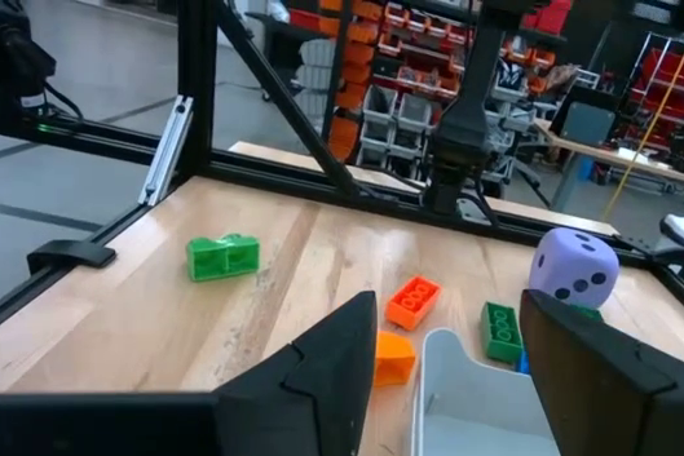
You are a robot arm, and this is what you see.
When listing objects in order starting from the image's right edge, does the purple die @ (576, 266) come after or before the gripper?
before
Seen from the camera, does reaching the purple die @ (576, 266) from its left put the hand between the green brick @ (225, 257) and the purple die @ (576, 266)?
yes
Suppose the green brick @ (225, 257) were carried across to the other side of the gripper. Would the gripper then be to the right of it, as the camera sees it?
no
